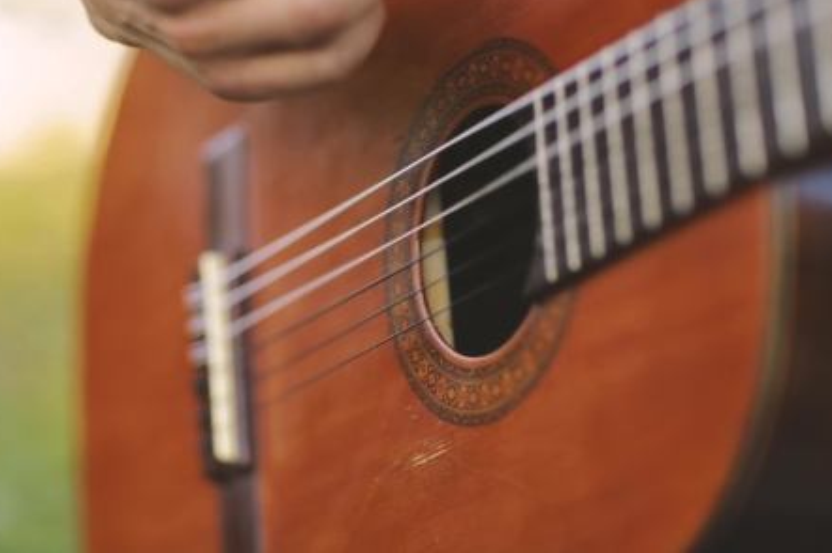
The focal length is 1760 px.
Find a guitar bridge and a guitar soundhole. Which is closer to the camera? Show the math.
Guitar bridge: pixel (219, 316), depth ≈ 70.8 cm
Guitar soundhole: pixel (479, 241), depth ≈ 59.1 cm
Depths: 59.1 < 70.8
Closer to the camera: guitar soundhole
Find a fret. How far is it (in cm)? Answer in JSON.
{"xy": [784, 59], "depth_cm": 46.2}
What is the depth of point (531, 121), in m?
0.538
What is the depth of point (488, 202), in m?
0.591
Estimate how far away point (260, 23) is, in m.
0.565
